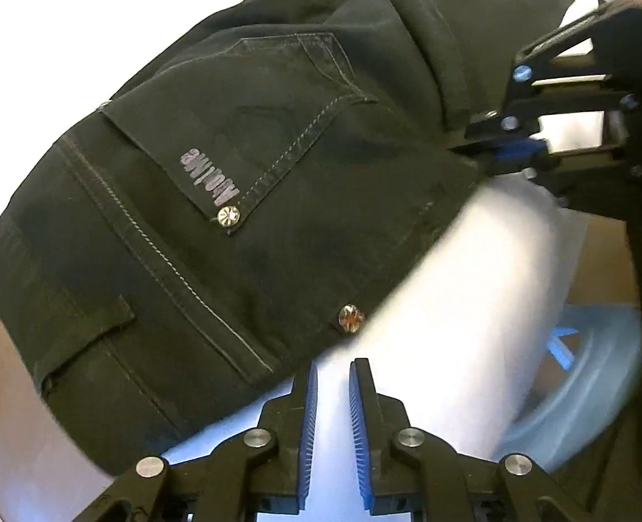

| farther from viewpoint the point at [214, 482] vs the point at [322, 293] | the point at [322, 293] |
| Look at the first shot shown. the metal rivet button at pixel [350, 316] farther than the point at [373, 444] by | 2 inches |
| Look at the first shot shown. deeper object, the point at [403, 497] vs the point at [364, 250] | the point at [364, 250] |
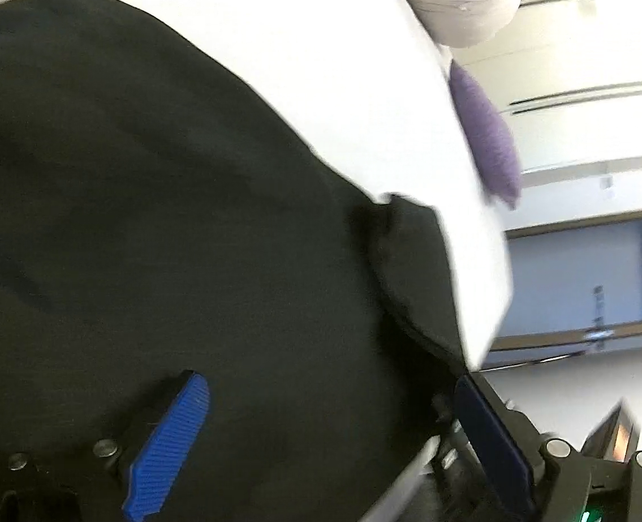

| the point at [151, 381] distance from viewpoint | 4 inches |
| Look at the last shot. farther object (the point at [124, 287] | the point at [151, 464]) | the point at [124, 287] |
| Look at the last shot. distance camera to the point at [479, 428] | 3 inches |
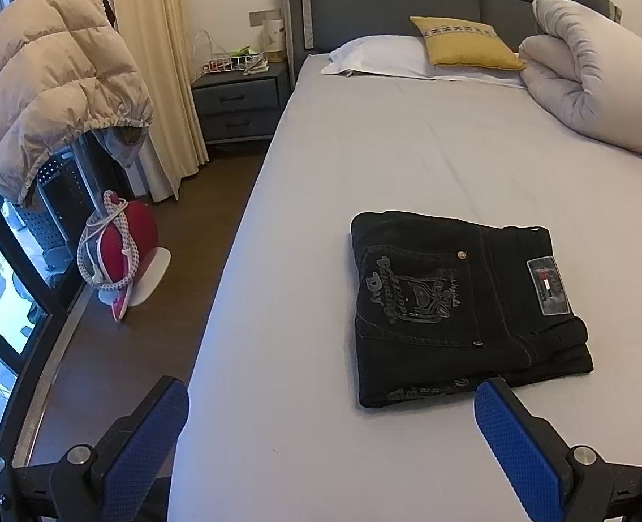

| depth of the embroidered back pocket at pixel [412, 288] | 12 inches |
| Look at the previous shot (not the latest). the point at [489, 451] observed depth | 3 inches |
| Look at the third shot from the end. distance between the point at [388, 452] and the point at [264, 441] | 1 inch |
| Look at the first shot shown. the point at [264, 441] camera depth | 3 inches |
